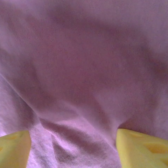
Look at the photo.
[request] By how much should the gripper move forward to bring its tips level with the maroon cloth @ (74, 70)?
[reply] approximately 0.6 in
